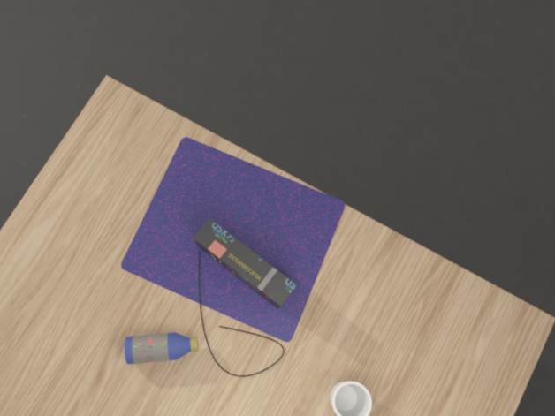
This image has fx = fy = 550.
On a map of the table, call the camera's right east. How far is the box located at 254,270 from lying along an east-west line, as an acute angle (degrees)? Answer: 37 deg
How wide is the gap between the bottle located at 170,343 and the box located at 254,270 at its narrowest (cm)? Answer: 14.7cm
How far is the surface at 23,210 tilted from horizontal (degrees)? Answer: 0 deg
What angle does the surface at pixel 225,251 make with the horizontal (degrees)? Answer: 0 deg
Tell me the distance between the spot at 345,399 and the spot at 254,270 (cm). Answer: 32.2cm
